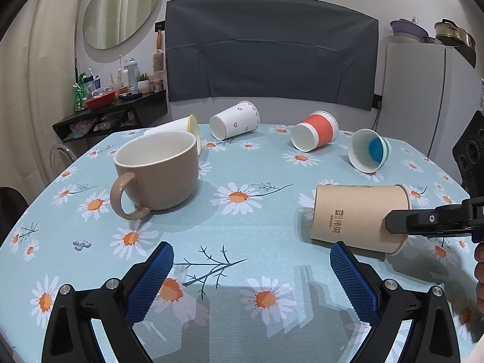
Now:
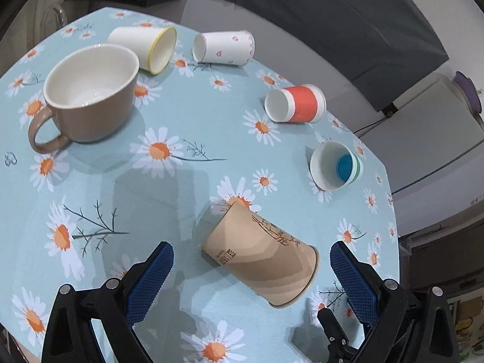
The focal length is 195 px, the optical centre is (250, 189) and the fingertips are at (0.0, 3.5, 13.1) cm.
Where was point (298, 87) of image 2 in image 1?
[309, 117]
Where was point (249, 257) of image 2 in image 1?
[355, 207]
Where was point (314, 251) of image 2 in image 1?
[402, 189]
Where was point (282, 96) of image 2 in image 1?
[303, 128]
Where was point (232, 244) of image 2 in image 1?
[335, 205]
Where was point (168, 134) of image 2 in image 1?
[238, 185]
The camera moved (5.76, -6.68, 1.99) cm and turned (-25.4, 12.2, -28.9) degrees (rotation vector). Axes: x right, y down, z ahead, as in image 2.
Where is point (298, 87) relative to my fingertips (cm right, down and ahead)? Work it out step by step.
Match in image 1: (309, 117)
Lens distortion: too large to triangulate
Estimated depth ≈ 28.6 cm
Right of the camera ≈ 7.9 cm
Down from the camera ≈ -16.9 cm
Offset = (right, down, depth) − fingertips = (7.9, -16.9, 28.6) − (0.0, 3.5, 13.1) = (7.9, -20.4, 15.5) cm
Would closing now pinch that exact spot? no
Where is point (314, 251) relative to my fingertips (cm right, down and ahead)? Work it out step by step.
Match in image 1: (402, 189)
Lens distortion: too large to triangulate
Estimated depth ≈ 15.7 cm
Right of the camera ≈ 5.5 cm
Down from the camera ≈ 5.5 cm
Offset = (right, down, depth) − fingertips = (5.5, 5.5, 15.7) − (0.0, 3.5, 13.1) = (5.5, 2.0, 2.6) cm
Would closing now pinch that exact spot? no
